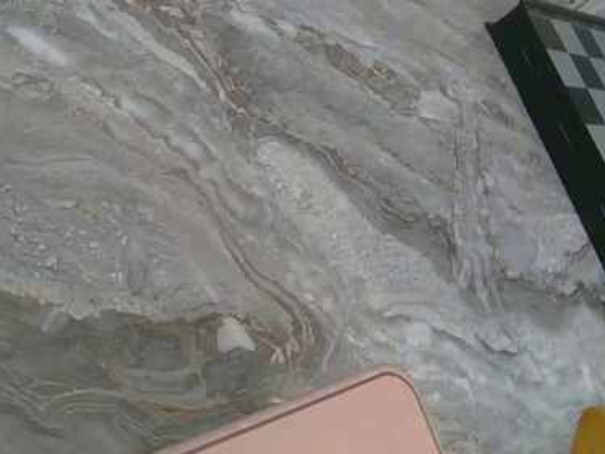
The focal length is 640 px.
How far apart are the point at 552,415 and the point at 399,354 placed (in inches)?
5.41

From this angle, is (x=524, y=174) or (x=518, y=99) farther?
(x=518, y=99)

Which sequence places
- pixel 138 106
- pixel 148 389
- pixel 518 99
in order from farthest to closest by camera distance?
pixel 518 99 → pixel 138 106 → pixel 148 389

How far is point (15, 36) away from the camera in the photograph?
308mm

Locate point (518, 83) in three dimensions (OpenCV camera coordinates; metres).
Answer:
(0.202, -0.136, 0.617)

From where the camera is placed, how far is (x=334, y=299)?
1.210 ft

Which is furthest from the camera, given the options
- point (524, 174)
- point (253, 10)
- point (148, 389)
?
point (524, 174)

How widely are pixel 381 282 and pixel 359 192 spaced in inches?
2.45

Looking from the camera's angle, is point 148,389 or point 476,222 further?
point 476,222

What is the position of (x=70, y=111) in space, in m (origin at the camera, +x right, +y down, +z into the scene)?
(-0.117, -0.059, 0.311)

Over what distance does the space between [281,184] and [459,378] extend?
164 mm

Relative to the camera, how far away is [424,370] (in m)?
0.390

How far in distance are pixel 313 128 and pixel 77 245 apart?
0.617 ft

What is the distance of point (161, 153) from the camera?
0.335m

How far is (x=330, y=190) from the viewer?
40.4 cm

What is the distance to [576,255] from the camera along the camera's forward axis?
1.826ft

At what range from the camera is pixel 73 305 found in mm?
272

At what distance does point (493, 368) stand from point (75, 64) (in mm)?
320

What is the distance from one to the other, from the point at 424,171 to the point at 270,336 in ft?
0.662

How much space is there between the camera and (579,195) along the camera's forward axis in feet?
1.915

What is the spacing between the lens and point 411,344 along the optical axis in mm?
392

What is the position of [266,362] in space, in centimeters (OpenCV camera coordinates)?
(-1.9, 6.8, 32.4)

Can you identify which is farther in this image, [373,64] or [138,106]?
[373,64]
